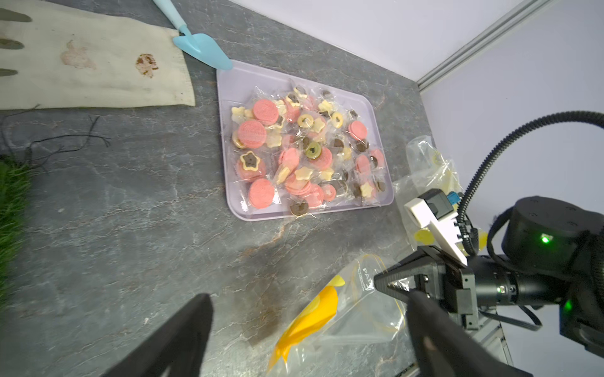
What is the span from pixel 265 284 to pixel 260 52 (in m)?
0.407

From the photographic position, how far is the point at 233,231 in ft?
1.027

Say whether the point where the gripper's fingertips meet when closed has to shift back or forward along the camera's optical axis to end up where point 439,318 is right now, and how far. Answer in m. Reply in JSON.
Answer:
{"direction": "back", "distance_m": 0.018}

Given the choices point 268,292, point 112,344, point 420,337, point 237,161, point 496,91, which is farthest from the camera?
point 496,91

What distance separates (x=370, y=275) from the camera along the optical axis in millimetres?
280

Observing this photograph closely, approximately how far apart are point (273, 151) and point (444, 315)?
13.08 inches

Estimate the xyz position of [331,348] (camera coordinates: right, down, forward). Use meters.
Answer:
(0.042, 0.244, 0.339)

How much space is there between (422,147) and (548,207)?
1.063 ft

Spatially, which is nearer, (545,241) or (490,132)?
(545,241)

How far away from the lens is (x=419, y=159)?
546 mm

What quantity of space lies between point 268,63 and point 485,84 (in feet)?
2.157

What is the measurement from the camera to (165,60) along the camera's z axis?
321 millimetres

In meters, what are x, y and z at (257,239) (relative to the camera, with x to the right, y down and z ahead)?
(-0.073, 0.077, 0.328)

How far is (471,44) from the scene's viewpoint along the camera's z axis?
65.2cm

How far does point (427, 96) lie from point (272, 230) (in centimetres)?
75.1

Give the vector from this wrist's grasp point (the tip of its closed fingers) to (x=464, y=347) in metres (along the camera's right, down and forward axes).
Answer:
(0.049, -0.003, -0.030)

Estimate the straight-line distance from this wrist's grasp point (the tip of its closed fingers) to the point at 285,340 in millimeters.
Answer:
207

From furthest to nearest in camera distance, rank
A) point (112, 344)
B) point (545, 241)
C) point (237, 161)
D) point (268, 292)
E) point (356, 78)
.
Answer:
point (356, 78)
point (237, 161)
point (268, 292)
point (112, 344)
point (545, 241)

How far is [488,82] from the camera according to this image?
2.089 feet

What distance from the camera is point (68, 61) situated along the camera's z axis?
26.0cm

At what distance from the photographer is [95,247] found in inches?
9.24

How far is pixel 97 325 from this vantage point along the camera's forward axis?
22.0 centimetres

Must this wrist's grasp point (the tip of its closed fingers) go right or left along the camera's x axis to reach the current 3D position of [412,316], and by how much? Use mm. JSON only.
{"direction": "right", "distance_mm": 47}

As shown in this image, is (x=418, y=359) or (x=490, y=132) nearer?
(x=418, y=359)

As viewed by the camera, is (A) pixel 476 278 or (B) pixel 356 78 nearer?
(A) pixel 476 278

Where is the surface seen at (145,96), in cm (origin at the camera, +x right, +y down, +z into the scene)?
(-21.9, -11.4, 29.2)

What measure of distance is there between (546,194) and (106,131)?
2.984 feet
